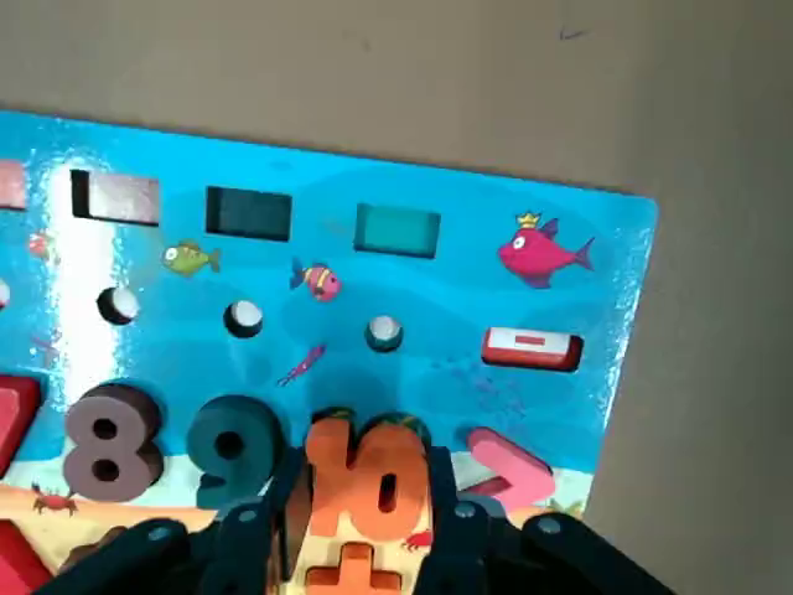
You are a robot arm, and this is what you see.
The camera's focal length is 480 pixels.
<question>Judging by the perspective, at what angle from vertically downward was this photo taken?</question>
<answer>14°</answer>
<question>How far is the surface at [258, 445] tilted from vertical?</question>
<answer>90°</answer>
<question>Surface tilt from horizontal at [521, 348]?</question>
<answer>3°</answer>
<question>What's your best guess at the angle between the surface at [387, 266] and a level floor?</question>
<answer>1°</answer>
